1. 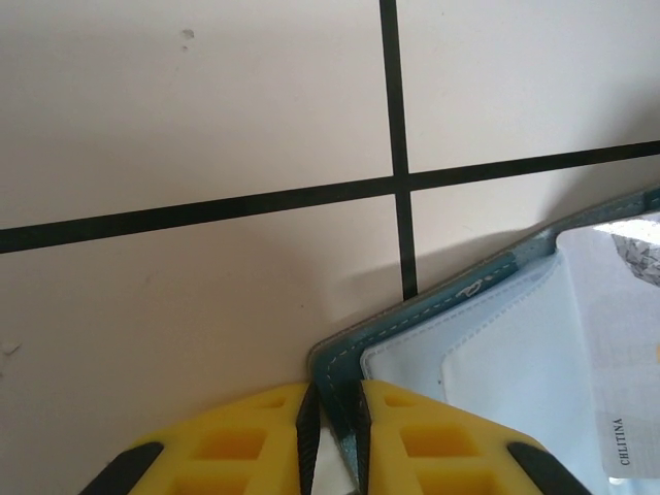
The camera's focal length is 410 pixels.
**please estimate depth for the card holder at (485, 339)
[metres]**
0.100 m, roughly.

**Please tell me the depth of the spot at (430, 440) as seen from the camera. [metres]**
It's about 0.070 m away.

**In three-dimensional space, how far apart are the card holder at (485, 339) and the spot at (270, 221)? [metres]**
Approximately 0.060 m.

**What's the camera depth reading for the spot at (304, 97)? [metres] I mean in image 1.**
0.081 m.

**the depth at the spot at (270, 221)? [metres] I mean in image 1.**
That's 0.083 m.

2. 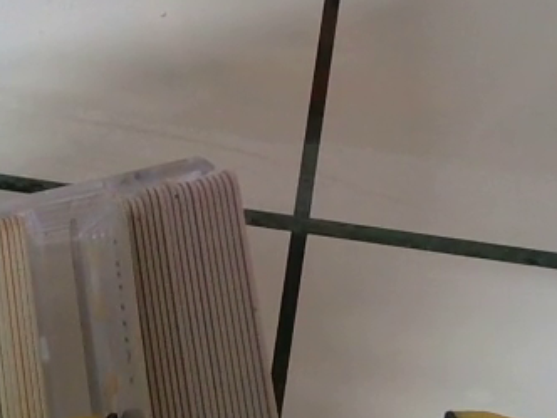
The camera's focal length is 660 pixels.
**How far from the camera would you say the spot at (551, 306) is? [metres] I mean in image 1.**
The depth is 0.106 m.

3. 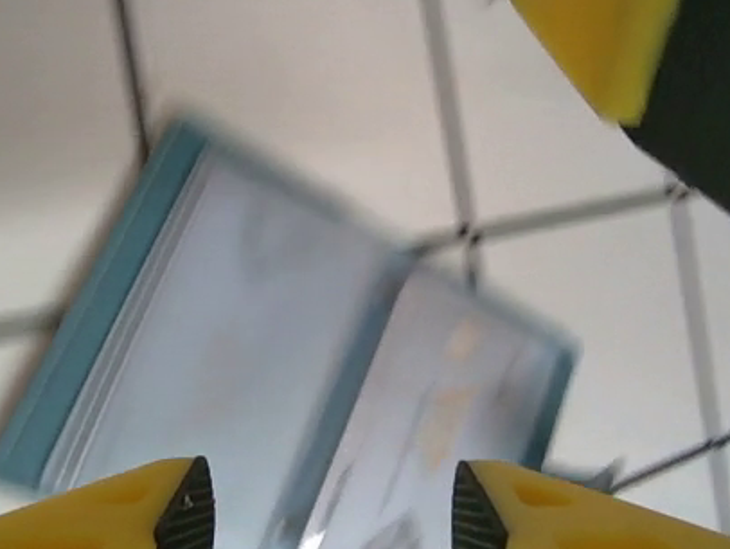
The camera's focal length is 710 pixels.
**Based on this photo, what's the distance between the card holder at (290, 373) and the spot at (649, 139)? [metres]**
Straight line: 0.133 m.

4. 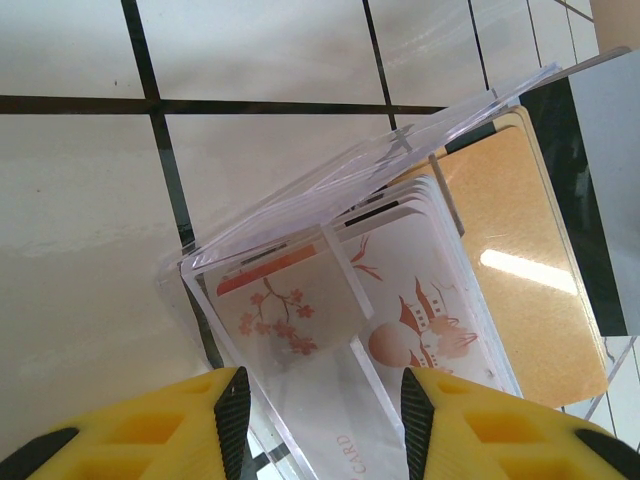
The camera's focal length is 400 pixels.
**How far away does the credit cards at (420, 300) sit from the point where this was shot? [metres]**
0.091 m, roughly.

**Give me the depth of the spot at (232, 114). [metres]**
Roughly 0.116 m.

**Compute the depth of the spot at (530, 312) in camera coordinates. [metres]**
Roughly 0.110 m from the viewpoint.

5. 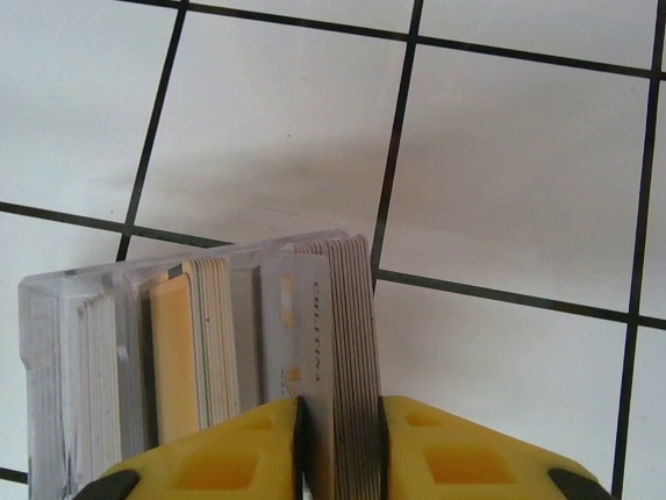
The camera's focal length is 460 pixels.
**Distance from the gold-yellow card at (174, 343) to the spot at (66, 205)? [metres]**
It's about 0.102 m.

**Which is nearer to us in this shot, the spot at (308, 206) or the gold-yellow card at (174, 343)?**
Pretty sure it's the gold-yellow card at (174, 343).

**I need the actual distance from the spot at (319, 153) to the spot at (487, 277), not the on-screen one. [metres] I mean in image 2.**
Approximately 0.051 m.

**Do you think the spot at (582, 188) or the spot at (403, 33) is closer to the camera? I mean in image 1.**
That's the spot at (403, 33).

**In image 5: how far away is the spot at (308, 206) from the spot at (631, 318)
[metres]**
About 0.130 m.

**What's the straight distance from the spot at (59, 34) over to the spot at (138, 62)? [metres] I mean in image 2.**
approx 0.023 m

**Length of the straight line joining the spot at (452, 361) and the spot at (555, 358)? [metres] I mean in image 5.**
Just about 0.038 m.

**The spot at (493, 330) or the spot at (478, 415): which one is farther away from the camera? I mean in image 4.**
The spot at (493, 330) sits farther back.

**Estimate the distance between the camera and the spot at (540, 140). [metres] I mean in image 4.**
I'd say 0.112 m.

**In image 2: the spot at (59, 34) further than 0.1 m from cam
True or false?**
True.

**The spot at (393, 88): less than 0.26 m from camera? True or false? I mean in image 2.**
True.

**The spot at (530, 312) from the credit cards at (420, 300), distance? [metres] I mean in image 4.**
Around 0.041 m.

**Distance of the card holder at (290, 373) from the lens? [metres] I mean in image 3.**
Roughly 0.206 m from the viewpoint.

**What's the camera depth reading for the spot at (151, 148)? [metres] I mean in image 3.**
It's about 0.188 m away.

